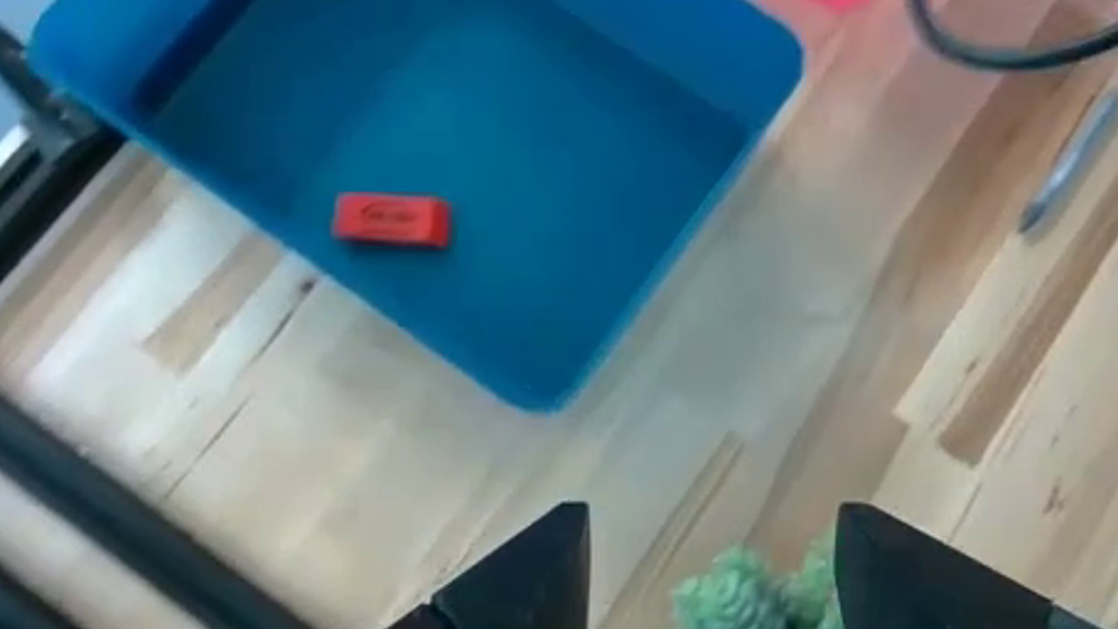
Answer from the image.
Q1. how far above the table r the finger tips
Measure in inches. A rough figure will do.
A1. ~10 inches

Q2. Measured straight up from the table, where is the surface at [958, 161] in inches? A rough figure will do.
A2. ~0 inches

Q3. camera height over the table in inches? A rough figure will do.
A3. ~14 inches

